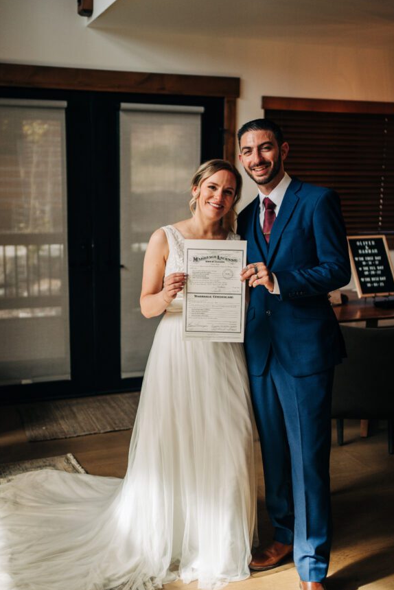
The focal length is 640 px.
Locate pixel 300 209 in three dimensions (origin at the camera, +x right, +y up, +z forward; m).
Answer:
(0.37, 0.31, 2.32)

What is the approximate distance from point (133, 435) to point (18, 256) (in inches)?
87.9

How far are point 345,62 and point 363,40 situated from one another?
1.06 ft

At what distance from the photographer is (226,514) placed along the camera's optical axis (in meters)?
2.51

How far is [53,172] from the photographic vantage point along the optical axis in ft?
14.9

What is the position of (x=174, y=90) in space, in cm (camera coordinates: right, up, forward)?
(-16, 150, 472)

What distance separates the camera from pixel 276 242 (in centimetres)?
236

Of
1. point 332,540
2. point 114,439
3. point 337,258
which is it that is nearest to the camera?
point 337,258

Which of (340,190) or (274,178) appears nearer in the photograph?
(274,178)

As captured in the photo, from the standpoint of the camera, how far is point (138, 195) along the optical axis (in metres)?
4.78

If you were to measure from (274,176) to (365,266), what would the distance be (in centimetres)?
217

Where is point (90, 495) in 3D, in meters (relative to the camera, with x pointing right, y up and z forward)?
(-0.51, -0.96, 3.07)

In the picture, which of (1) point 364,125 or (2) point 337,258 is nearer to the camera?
(2) point 337,258

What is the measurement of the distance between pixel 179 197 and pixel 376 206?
182cm

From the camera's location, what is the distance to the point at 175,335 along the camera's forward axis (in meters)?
2.56

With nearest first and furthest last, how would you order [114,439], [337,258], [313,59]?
[337,258]
[114,439]
[313,59]

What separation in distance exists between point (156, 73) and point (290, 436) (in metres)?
3.16

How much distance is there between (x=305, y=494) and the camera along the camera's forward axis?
7.84 feet

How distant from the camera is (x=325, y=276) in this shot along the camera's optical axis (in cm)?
225

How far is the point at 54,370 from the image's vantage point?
475 cm

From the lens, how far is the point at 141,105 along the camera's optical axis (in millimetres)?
4647

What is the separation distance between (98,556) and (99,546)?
0.21 feet

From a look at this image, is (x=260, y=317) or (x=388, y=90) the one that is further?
(x=388, y=90)
